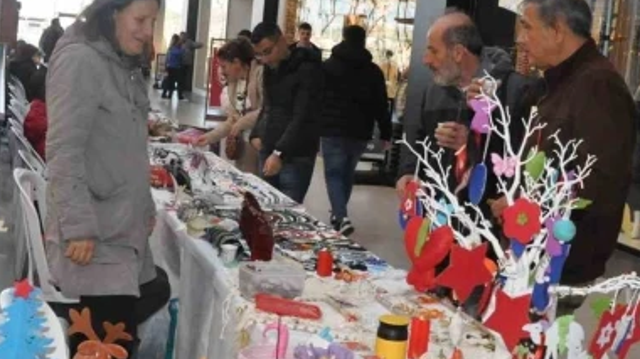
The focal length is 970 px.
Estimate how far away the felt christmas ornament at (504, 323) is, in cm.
212.9
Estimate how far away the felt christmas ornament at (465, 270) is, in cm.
235.9
